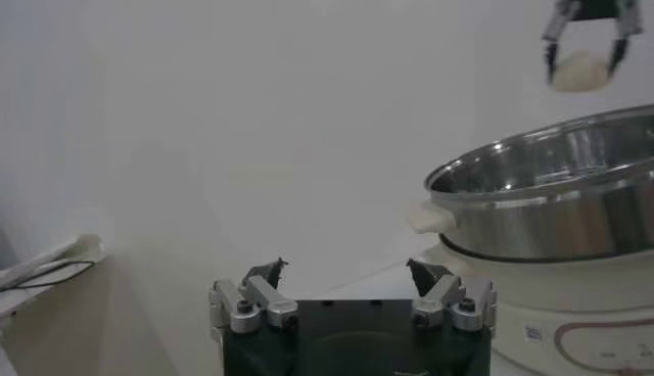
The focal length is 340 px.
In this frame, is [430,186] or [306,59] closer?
[430,186]

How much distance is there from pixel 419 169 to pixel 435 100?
13.6cm

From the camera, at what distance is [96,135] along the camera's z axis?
0.65m

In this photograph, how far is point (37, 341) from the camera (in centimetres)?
71.0

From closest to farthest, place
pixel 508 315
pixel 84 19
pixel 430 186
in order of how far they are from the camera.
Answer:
1. pixel 508 315
2. pixel 430 186
3. pixel 84 19

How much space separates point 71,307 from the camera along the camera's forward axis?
2.307ft

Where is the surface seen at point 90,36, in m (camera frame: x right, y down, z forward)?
(-0.439, -0.291, 0.619)

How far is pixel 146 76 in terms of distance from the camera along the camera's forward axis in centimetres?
63.0

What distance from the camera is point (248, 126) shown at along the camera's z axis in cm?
64.9

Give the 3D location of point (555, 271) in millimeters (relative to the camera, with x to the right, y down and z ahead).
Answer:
(204, 69, 298)

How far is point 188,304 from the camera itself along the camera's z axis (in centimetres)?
71.0

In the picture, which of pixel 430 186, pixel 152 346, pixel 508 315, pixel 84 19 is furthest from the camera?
pixel 152 346

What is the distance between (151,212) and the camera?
2.210 feet

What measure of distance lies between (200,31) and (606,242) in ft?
2.20

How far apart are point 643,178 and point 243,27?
0.61 meters

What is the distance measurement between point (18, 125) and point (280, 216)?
532mm

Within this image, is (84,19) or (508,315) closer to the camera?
(508,315)

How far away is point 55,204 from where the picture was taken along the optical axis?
0.67 metres

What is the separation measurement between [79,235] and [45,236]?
76 mm

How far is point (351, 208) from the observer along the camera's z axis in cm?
68.5

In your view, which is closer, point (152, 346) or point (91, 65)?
point (91, 65)

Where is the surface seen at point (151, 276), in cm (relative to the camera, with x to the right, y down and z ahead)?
(-36.5, 17.2, 69.7)

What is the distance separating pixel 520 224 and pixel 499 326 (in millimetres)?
132
